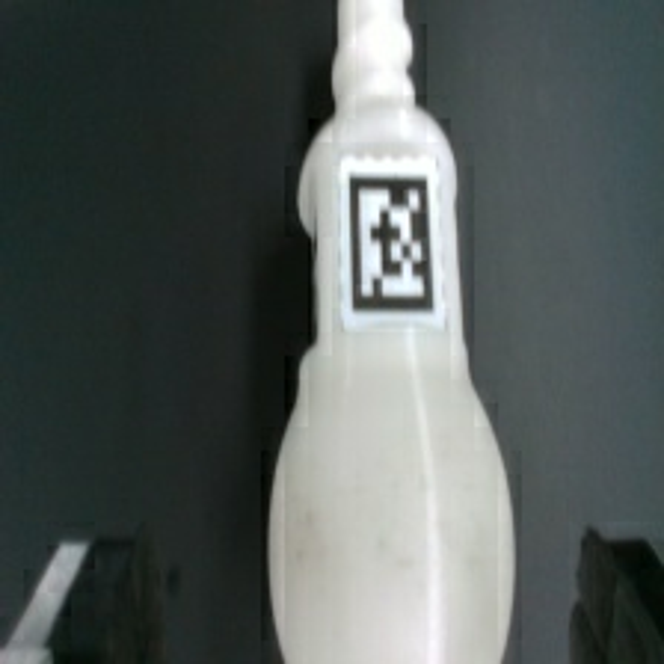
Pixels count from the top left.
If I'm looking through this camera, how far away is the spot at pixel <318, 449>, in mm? 99 mm.
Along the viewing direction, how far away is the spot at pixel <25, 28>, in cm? 15.1 cm.
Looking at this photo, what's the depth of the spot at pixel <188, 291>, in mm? 149 mm.
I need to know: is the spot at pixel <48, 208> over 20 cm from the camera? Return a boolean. False
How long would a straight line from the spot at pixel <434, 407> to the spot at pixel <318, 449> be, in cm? 2.5 cm.
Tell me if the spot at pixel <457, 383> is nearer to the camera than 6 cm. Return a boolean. False
